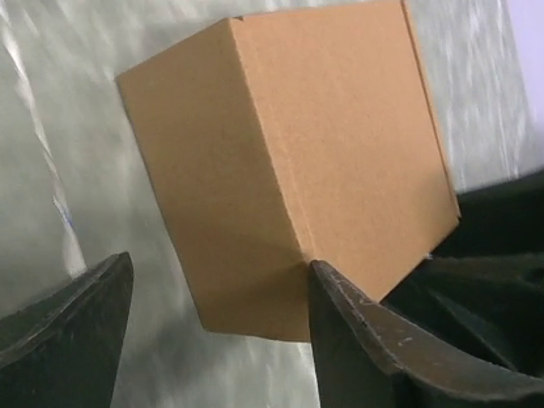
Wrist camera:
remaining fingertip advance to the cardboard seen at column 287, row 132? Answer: 3.6 cm.
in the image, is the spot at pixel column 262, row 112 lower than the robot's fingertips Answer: No.
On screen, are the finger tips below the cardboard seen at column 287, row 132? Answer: Yes.
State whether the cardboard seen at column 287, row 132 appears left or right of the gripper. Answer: Right.
